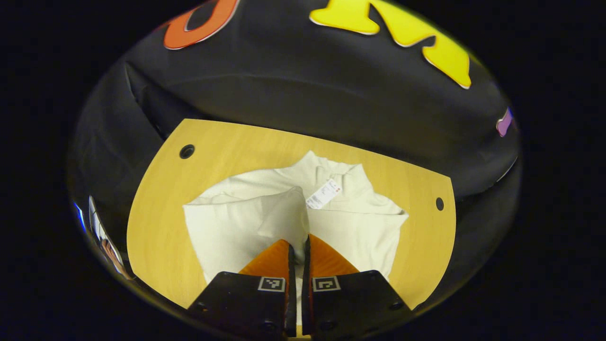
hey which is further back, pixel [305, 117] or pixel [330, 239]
pixel [305, 117]
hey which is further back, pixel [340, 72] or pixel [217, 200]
pixel [217, 200]
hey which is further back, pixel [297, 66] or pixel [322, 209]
pixel [322, 209]
